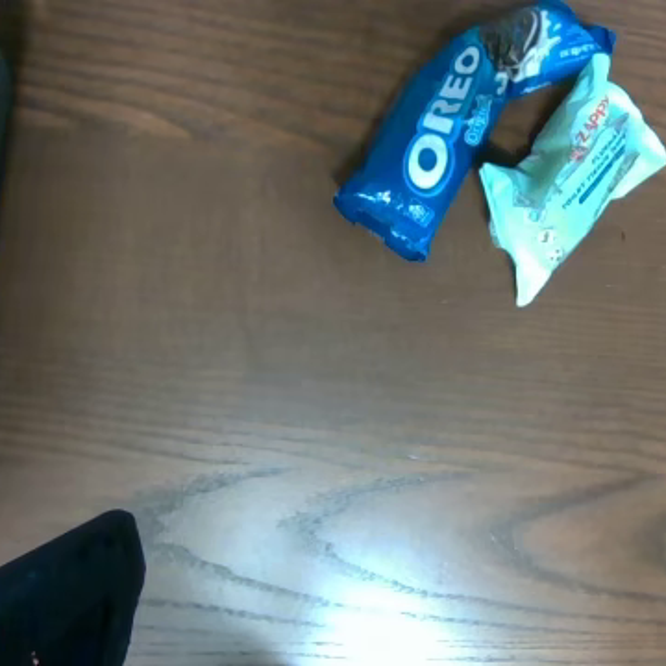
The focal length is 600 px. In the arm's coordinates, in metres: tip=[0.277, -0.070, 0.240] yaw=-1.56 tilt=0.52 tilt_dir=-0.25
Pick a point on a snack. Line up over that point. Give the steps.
Snack: at (598, 150)
Going straight down, the gripper lands at: (356, 409)
Offset right in the picture ≈ 0.124 m
Offset up in the picture ≈ 0.142 m
Picture right, in the arm's axes = (cos(yaw), sin(yaw)) = (cos(-1.56), sin(-1.56)) = (0.011, -1.000)
Picture up, in the arm's axes = (-sin(yaw), cos(yaw)) = (1.000, 0.011)
Move = offset right × picture right + offset up × picture up = 0.124 × (0.011, -1.000) + 0.142 × (1.000, 0.011) = (0.143, -0.122) m
Goal = tip + move = (0.277, -0.070) + (0.143, -0.122) = (0.420, -0.192) m
Length of the move = √(0.143² + (-0.122)²) = 0.188 m
Lined up to begin with (within 0.02 m)? 0.188 ≥ 0.02, so no
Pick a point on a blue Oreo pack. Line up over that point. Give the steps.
Blue Oreo pack: at (528, 49)
Going straight down, the gripper lands at: (356, 409)
Offset right in the picture ≈ 0.085 m
Offset up in the picture ≈ 0.194 m
Picture right, in the arm's axes = (cos(yaw), sin(yaw)) = (cos(-1.56), sin(-1.56)) = (0.011, -1.000)
Picture up, in the arm's axes = (-sin(yaw), cos(yaw)) = (1.000, 0.011)
Move = offset right × picture right + offset up × picture up = 0.085 × (0.011, -1.000) + 0.194 × (1.000, 0.011) = (0.195, -0.083) m
Goal = tip + move = (0.277, -0.070) + (0.195, -0.083) = (0.472, -0.153) m
Length of the move = √(0.195² + (-0.083)²) = 0.212 m
Lined up to begin with (within 0.02 m)? 0.212 ≥ 0.02, so no
